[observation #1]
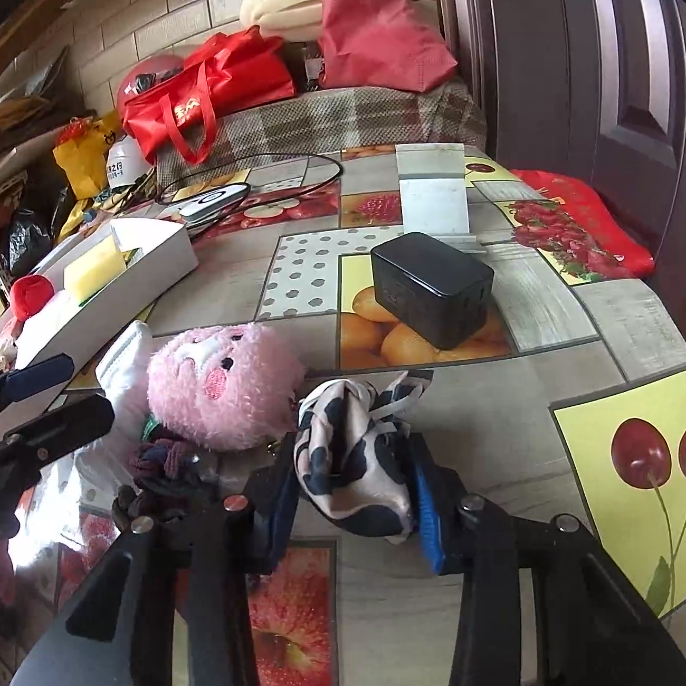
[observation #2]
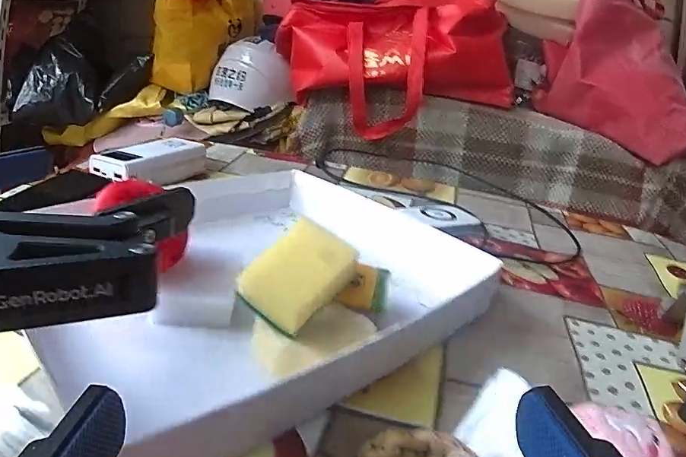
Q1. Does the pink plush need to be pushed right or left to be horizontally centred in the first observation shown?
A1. right

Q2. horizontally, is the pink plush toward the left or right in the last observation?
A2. right

